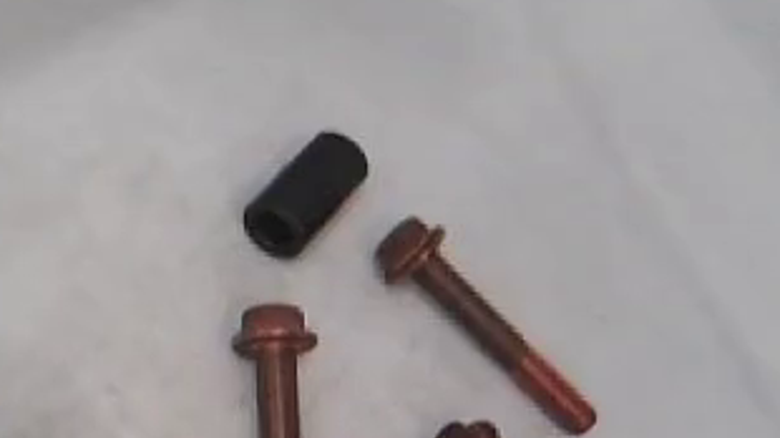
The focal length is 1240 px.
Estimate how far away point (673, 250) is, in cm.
37.5
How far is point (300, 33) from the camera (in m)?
0.346
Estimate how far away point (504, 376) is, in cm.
33.0
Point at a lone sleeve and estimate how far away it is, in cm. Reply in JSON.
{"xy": [303, 195], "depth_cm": 30.7}
